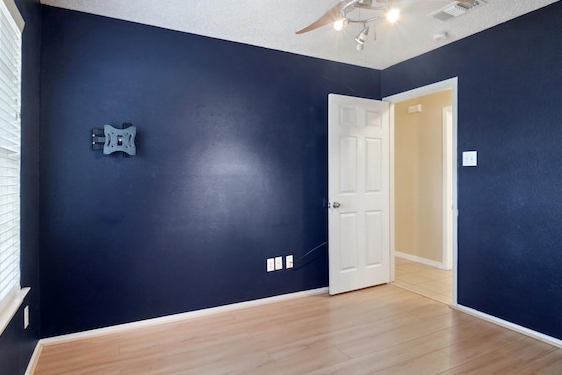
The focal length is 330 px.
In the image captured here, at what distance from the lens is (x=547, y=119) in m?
2.46

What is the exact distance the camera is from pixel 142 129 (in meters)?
2.73

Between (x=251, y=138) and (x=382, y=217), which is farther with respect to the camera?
(x=382, y=217)

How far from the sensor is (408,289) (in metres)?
3.61

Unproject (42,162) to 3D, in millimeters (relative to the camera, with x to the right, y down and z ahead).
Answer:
(-1711, -181, 2405)

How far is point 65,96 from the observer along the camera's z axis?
97.2 inches

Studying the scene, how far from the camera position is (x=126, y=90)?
2663 millimetres

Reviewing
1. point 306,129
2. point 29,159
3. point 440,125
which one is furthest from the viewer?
point 440,125

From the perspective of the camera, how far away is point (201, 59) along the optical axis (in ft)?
9.64

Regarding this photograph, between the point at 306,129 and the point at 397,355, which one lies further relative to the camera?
the point at 306,129

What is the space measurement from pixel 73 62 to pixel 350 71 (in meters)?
2.67

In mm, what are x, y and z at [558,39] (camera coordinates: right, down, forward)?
(2021, -1079, 2392)

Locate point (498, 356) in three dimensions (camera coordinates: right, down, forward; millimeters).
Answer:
(1469, 1139, 2279)

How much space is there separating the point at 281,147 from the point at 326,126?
23.7 inches

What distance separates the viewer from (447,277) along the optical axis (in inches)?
158

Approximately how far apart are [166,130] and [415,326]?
261 cm

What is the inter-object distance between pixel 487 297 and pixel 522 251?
1.69 ft

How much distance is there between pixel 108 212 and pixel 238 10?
6.05 feet

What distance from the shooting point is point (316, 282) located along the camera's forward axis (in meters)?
3.54

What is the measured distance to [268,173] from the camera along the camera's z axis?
10.7 feet

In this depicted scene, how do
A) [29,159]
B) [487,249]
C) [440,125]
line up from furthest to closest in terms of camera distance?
[440,125]
[487,249]
[29,159]

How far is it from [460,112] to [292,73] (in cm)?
164

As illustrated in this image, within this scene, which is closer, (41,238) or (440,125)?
(41,238)
